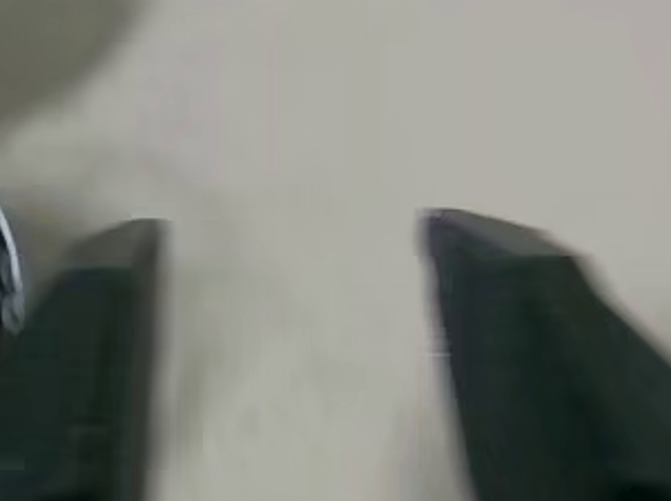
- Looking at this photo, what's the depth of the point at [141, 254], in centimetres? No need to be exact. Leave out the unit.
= 9
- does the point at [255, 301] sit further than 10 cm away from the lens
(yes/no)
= yes
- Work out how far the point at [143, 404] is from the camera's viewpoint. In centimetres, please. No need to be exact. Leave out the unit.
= 8
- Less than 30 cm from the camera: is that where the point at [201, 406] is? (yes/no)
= yes
